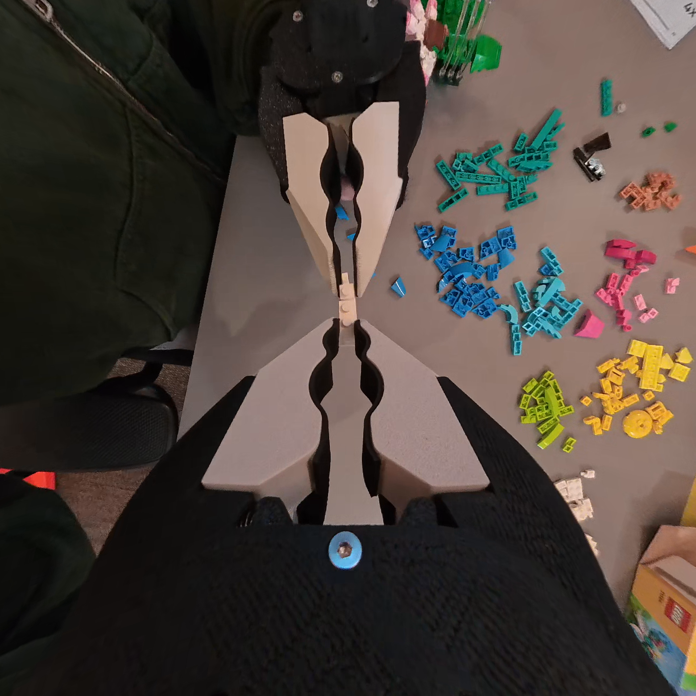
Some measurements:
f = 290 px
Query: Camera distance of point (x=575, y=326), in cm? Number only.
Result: 31.7
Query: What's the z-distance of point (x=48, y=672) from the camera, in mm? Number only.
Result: 41
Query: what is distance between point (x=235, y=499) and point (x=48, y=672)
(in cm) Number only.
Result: 3.1
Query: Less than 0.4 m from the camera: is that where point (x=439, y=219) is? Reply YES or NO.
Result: YES
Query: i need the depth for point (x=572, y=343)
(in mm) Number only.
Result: 318
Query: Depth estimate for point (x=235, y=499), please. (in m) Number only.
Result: 0.062
